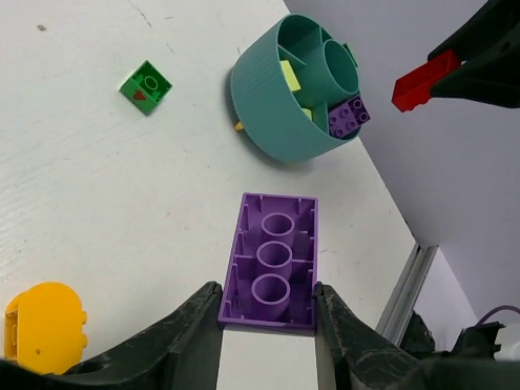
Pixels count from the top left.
[request] When packing a bag, which of the teal bowl located at (272, 117) or the purple lego located at (267, 295) is the bulkier item to fit in?
(A) the purple lego (B) the teal bowl
[reply] (B)
[request] If the teal bowl located at (272, 117) were tagged 'small' and the purple lego located at (267, 295) tagged 'large', would the tags be wrong?
(A) no (B) yes
[reply] (B)
